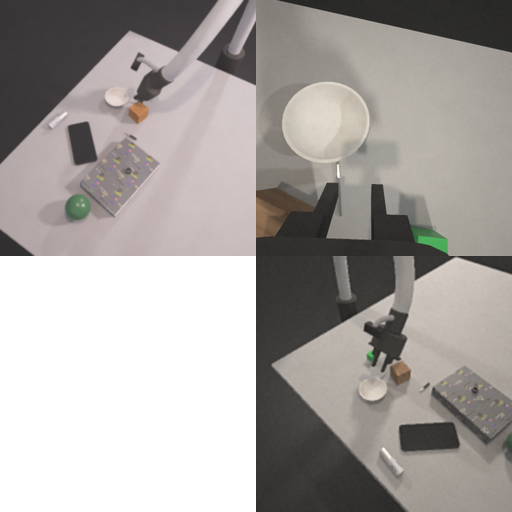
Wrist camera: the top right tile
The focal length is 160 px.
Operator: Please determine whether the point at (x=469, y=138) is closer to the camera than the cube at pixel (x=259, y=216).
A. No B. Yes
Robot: A. No
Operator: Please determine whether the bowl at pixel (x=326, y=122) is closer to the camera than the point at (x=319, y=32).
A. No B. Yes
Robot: B. Yes
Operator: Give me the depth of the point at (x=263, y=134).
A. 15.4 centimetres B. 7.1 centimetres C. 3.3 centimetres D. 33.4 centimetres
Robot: A. 15.4 centimetres
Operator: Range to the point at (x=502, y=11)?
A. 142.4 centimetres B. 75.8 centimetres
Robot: A. 142.4 centimetres
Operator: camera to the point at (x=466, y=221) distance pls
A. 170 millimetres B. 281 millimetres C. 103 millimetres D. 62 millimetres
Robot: A. 170 millimetres
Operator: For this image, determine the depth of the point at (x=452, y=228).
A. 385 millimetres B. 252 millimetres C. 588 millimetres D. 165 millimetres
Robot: D. 165 millimetres
